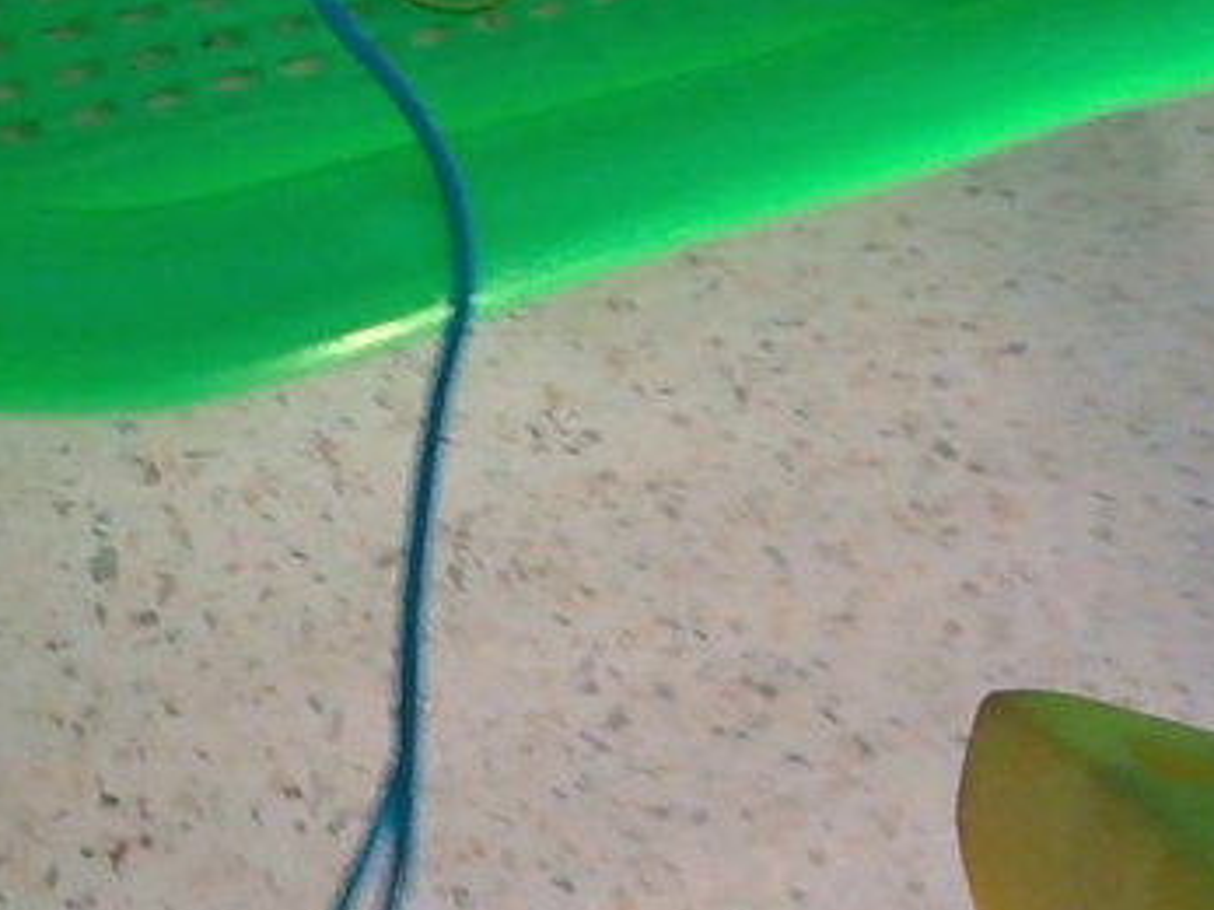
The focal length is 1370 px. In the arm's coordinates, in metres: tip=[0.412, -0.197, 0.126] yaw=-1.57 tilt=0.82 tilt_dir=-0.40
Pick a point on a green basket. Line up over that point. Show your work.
Green basket: pixel (348, 337)
Spot straight below the gripper: (138, 697)
Error right in the picture ≈ -0.003 m
Error up in the picture ≈ 0.032 m
Picture right, in the arm's axes = (cos(yaw), sin(yaw)) = (cos(-1.57), sin(-1.57)) = (0.001, -1.000)
Picture up, in the arm's axes = (-sin(yaw), cos(yaw)) = (1.000, 0.001)
Move = error right × picture right + error up × picture up = -0.003 × (0.001, -1.000) + 0.032 × (1.000, 0.001) = (0.032, 0.003) m
New position = tip + move = (0.412, -0.197) + (0.032, 0.003) = (0.444, -0.194) m
Distance to move = √(0.032² + 0.003²) = 0.032 m
Lined up before moving (within 0.02 m)? 0.032 ≥ 0.02, so no
